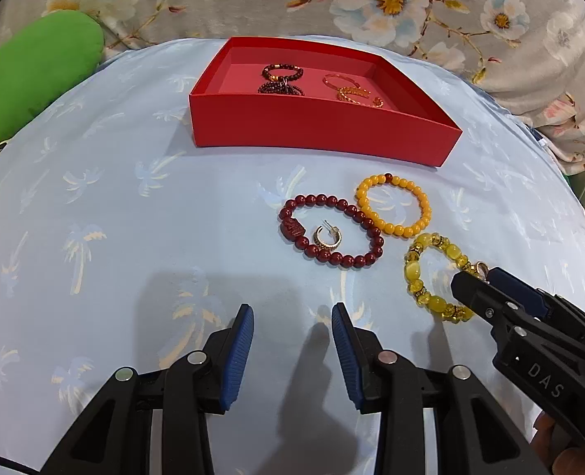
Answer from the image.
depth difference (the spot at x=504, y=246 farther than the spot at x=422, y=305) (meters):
0.040
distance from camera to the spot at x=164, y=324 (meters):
0.118
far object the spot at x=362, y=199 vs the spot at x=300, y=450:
spot at x=362, y=199
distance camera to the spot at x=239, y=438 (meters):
0.092
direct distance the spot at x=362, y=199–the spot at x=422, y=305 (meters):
0.086
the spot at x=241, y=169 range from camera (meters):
0.185
